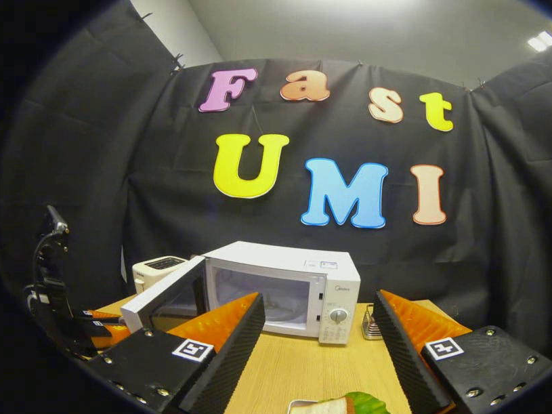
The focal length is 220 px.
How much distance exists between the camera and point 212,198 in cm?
91.9

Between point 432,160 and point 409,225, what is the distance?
375 millimetres

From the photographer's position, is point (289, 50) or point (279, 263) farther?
point (289, 50)

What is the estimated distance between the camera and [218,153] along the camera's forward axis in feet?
3.051

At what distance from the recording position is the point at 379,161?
830mm

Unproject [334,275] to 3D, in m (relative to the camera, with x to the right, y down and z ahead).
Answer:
(0.127, 0.178, 0.460)

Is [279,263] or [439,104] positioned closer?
[279,263]

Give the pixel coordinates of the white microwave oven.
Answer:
(290, 289)

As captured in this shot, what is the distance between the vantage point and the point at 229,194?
902 millimetres

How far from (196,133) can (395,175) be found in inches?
37.41

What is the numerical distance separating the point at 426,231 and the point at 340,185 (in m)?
0.445

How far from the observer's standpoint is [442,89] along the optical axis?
0.807m

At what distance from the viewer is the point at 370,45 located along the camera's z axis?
1502 millimetres

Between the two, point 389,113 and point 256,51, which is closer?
point 389,113

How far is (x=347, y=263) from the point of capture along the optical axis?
0.593m

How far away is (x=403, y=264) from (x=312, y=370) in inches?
24.96

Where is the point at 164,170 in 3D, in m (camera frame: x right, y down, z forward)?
(-0.564, -0.197, 0.968)

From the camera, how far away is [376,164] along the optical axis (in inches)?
32.66
